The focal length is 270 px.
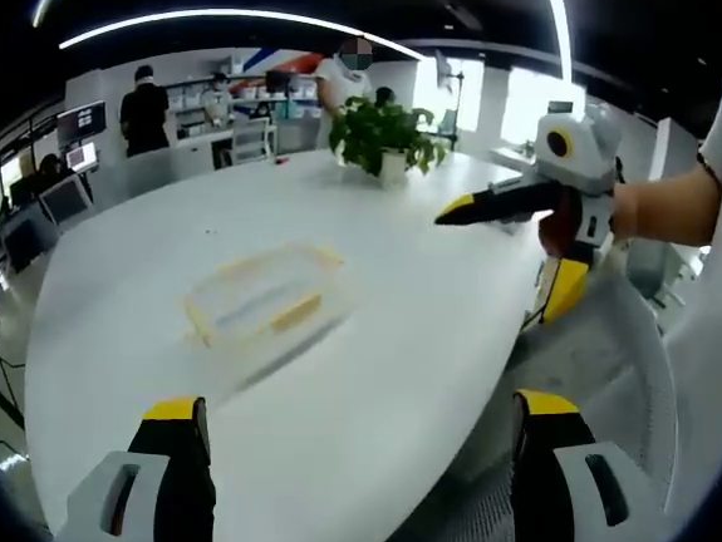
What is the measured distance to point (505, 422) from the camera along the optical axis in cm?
23.4

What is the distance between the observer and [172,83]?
8.905 feet

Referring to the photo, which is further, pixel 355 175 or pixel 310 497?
pixel 355 175

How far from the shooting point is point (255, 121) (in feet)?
8.128

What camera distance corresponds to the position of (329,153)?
127.9 cm

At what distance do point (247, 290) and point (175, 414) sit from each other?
0.315 meters

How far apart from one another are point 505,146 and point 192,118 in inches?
232.63

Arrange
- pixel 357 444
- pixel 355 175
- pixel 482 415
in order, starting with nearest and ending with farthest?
pixel 357 444 → pixel 482 415 → pixel 355 175

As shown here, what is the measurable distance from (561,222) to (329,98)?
5.440 feet

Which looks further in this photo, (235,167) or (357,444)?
(235,167)

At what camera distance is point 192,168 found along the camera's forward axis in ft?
7.304

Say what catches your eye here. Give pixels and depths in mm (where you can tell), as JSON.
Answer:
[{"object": "potted plant", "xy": [384, 134], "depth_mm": 715}, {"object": "large white table", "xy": [379, 349], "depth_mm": 308}, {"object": "clear container", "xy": [264, 301]}]

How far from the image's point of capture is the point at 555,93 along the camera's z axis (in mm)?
3201

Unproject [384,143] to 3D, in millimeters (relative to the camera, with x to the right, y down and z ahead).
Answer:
(72, -384, 737)

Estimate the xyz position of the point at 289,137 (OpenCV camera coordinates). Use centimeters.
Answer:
(-75.0, -140.3, 247.6)

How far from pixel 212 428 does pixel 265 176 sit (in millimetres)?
868

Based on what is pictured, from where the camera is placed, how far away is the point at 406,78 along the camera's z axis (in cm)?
502.3

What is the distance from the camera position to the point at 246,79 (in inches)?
143.50
